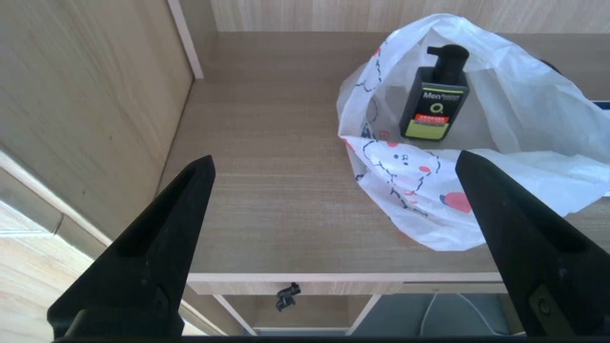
**Question:** Depth to the surface at <115, 89>, please. Tell me briefly.
**Answer:** The surface at <115, 89> is at a depth of 12.3 inches.

**Question:** If I'm looking through this camera, how far away is the surface at <408, 207>? Tell me briefly.
**Answer:** The surface at <408, 207> appears at a camera distance of 13.5 inches.

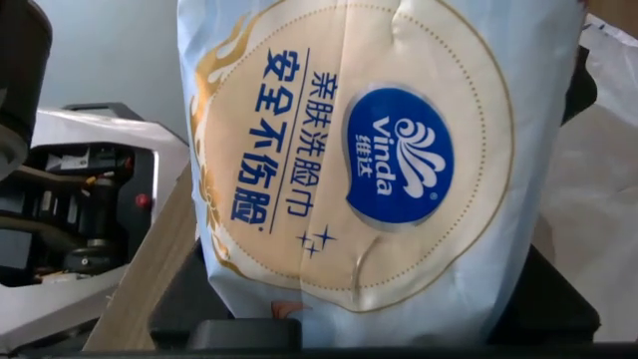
**Question:** Depth to the surface at <32, 53>, please. Tell me briefly.
**Answer:** The surface at <32, 53> is at a depth of 13.5 inches.

**Question:** If I'm looking through this camera, how far away is the surface at <579, 251>? Tell me briefly.
**Answer:** The surface at <579, 251> appears at a camera distance of 7.6 inches.

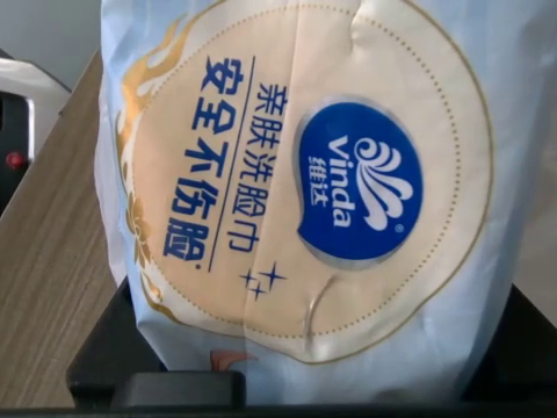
**Question:** Depth to the surface at <89, 292>, please. Tell me briefly.
**Answer:** The surface at <89, 292> is at a depth of 8.1 inches.

**Question:** If I'm looking through this camera, how far away is the surface at <1, 325>? Tell me briefly.
**Answer:** The surface at <1, 325> appears at a camera distance of 7.5 inches.

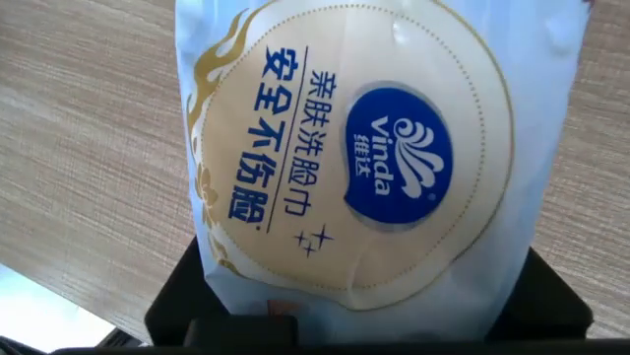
**Question:** Depth to the surface at <97, 301>, please. Tell me briefly.
**Answer:** The surface at <97, 301> is at a depth of 8.4 inches.

**Question:** If I'm looking through this camera, how far away is the surface at <108, 36>? Tell me briefly.
**Answer:** The surface at <108, 36> appears at a camera distance of 7.5 inches.

